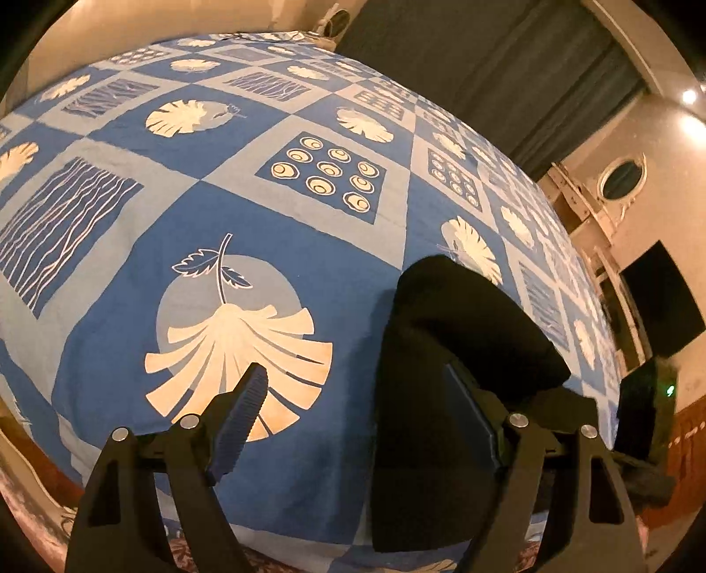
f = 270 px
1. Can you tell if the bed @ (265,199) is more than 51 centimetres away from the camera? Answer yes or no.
No
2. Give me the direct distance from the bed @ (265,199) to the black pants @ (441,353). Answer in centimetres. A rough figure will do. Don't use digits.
Twenty-one centimetres
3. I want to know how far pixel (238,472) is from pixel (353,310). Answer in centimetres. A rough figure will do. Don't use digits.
Fifteen centimetres
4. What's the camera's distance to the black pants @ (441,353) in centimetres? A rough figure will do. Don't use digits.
Seventeen centimetres
